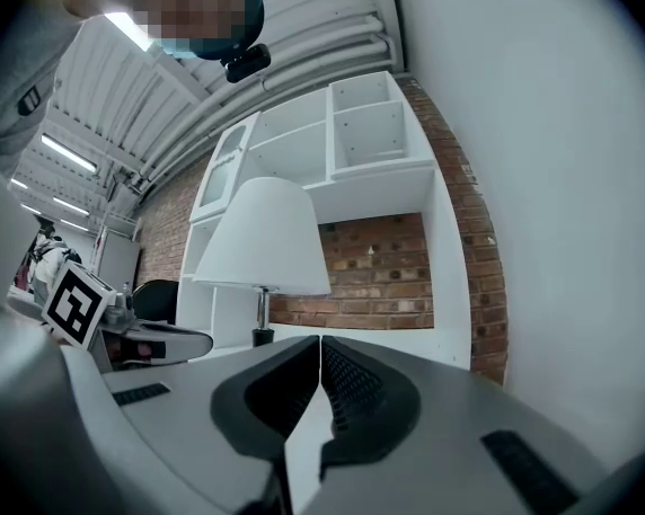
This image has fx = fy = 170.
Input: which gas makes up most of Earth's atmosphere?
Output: Nitrogen
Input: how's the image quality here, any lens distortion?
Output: It's a wide fisheye view with strong curvature and dark corners, but the middle is reasonably clear.
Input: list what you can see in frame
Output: A table lamp, a white shelving unit, brick and plain walls, ceiling pipes and strip lights, a black-and-white square marker, and the gripper's dark fingers.
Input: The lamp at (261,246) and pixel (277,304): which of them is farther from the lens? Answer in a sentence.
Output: Pixel (277,304) lies farther out.
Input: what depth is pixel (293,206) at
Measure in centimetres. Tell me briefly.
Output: Somewhere near 23.3cm.
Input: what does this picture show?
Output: A wrist or hand-held gripper camera view of a white-shaded lamp in front of a white shelf unit against a brick wall, in a room with exposed ceiling pipes.
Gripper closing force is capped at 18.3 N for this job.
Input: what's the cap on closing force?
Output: 18.3 N
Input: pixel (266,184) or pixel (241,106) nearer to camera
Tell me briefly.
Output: Going with pixel (266,184).
